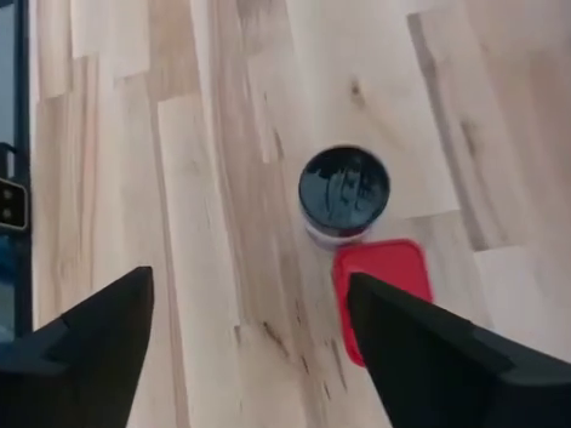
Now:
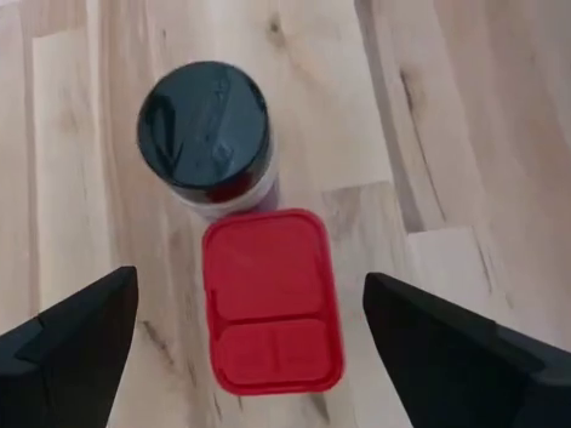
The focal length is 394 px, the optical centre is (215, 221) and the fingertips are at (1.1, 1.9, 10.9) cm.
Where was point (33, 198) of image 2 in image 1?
[166, 228]
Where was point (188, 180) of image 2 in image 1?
[333, 223]
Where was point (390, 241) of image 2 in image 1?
[460, 259]
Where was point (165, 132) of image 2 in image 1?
[320, 195]
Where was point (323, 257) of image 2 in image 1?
[424, 275]
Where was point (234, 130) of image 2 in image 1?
[366, 196]
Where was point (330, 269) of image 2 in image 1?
[429, 282]
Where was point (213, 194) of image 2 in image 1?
[345, 232]
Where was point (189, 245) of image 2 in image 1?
[295, 263]
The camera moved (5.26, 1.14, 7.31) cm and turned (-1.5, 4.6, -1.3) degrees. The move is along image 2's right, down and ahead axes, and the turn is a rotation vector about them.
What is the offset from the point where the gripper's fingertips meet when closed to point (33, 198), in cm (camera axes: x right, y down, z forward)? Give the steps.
Same point in image 1: (166, 228)
Lens distortion: small
With the camera's turn undone = (166, 228) rotated by (1.5, -4.6, 1.3) degrees = (133, 216)
Shift in x = 133 − 33 = 100 px
Pixels from centre = 133 − 215 = -82 px
Depth = (focal length × move right − pixels from centre × move ahead) ÷ shift = (394 × 5.26 − (-82) × 7.31) ÷ 100 = (2072.44 − (-599.42)) ÷ 100 = 2671.86 ÷ 100 = 26.7 cm
Right of the camera = (x − centre x) × depth ÷ focal length = (33 − 215) × 26.7 ÷ 394 = -12.3 cm
Down from the camera = (y − centre y) × depth ÷ focal length = (198 − 221) × 26.7 ÷ 394 = -1.6 cm
Offset = (right, down, depth) − fingertips = (-12.3, -1.6, 26.7) − (1.1, 1.9, 10.9) = (-13.4, -3.5, 15.8) cm
Between the fingers? no
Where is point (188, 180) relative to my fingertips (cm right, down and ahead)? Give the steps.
Same point in image 1: (333, 223)
Lens distortion: small
With the camera's turn undone = (333, 223) rotated by (1.5, -4.6, 1.3) degrees = (299, 215)
Shift in x = 299 − 188 = 111 px
Pixels from centre = 299 − 215 = 84 px
Depth = (focal length × move right − pixels from centre × move ahead) ÷ shift = (394 × 5.26 − 84 × 7.31) ÷ 111 = (2072.44 − 614.04) ÷ 111 = 1458.4 ÷ 111 = 13.1 cm
Right of the camera = (x − centre x) × depth ÷ focal length = (188 − 215) × 13.1 ÷ 394 = -0.9 cm
Down from the camera = (y − centre y) × depth ÷ focal length = (180 − 221) × 13.1 ÷ 394 = -1.4 cm
Offset = (right, down, depth) − fingertips = (-0.9, -1.4, 13.1) − (1.1, 1.9, 10.9) = (-2.0, -3.3, 2.2) cm
Between the fingers? no
